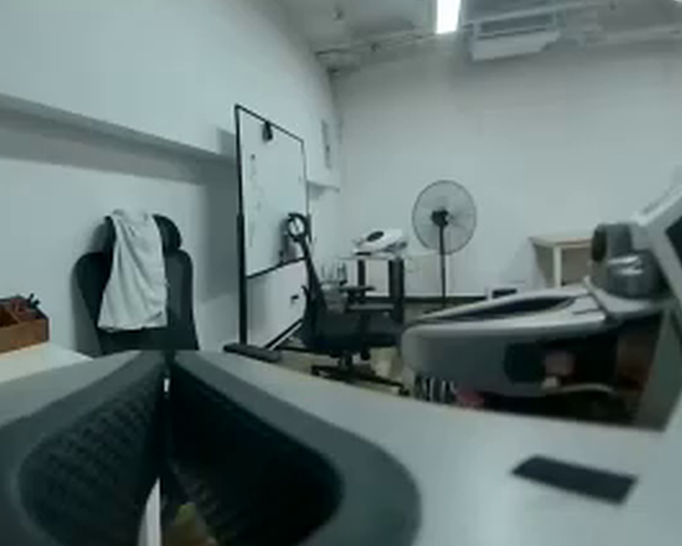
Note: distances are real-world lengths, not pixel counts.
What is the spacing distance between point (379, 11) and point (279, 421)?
15.358 ft

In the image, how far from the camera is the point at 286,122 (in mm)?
3164

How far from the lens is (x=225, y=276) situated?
8.000 ft

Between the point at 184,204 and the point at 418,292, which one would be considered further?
the point at 418,292

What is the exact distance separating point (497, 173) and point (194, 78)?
4314 mm

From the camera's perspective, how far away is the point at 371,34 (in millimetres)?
4336

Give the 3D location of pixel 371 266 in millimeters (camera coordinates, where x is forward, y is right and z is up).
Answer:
(4640, 339, 68)

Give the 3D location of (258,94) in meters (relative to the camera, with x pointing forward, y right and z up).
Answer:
(2.564, -0.517, 1.257)

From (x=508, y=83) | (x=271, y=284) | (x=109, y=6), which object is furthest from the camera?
(x=508, y=83)

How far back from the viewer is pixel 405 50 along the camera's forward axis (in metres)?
4.990

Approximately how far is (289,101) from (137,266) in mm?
2478

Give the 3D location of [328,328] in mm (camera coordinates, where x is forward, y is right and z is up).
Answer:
(2655, -75, -351)

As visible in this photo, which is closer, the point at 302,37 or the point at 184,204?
the point at 184,204

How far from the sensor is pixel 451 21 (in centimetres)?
363.4

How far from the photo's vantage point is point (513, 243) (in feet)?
16.826

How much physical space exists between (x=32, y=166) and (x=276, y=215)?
5.336 ft

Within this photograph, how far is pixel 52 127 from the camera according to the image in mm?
1035

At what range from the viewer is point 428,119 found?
5077mm

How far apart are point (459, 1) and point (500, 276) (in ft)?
10.393

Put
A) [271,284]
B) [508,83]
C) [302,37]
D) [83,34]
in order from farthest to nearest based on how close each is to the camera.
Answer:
[508,83] → [302,37] → [271,284] → [83,34]

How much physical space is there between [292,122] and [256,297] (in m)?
1.570

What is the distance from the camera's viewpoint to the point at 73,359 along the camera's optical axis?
2.937ft

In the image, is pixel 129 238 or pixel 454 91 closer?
pixel 129 238
